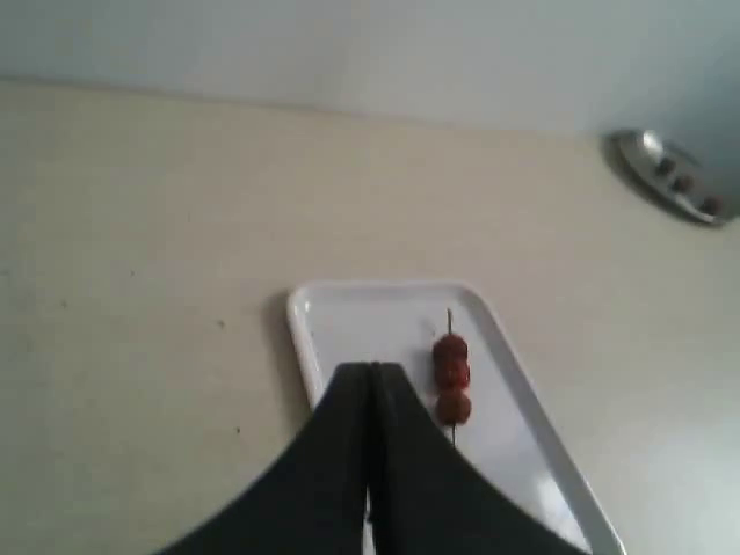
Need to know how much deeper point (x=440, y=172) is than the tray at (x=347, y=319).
Depth difference is 21 centimeters.
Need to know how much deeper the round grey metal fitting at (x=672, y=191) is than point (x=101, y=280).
Depth difference is 42 centimeters.
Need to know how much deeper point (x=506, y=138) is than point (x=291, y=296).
Depth difference is 35 centimeters.
